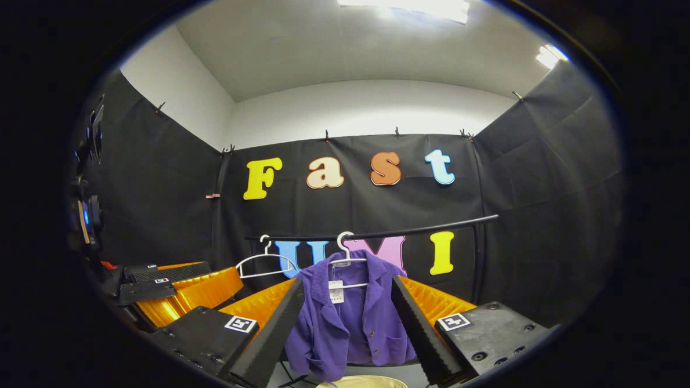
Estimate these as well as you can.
From where the picture was taken, the point at column 320, row 211 is about 106.0cm away.
The z-distance from the camera to the purple jacket at column 350, row 322 is 44.5cm.
Between the dark rail at column 426, row 229 and the point at column 300, row 184, the one that lies farther from the camera is the point at column 300, row 184.
Checking the point at column 259, row 91 against the point at column 417, row 226, the one with less depth is the point at column 417, row 226.
In this image, the depth of the point at column 337, row 144 is roughly 123.5cm.
Between the point at column 397, row 143 and the point at column 375, row 75, the one more in the foreground is the point at column 397, row 143.
